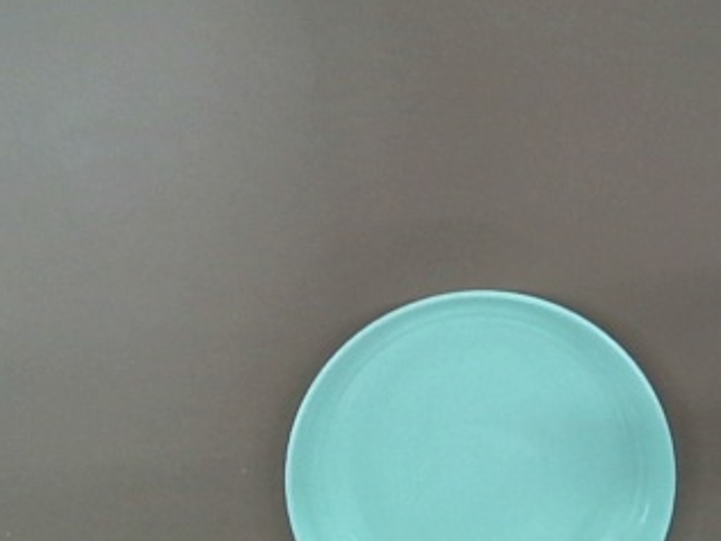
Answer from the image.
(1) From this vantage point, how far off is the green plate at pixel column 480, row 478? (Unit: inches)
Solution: Depth: 18.4 in.
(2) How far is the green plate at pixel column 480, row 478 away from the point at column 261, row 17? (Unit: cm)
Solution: It's about 26.5 cm.
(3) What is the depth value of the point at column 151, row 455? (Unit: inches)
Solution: The camera is 19.6 in from the point at column 151, row 455.
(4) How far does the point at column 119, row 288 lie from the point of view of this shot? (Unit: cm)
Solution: That's 49.0 cm.
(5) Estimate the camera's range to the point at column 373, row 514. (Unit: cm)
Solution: Its depth is about 47.8 cm.
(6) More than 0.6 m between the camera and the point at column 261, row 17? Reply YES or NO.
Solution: NO
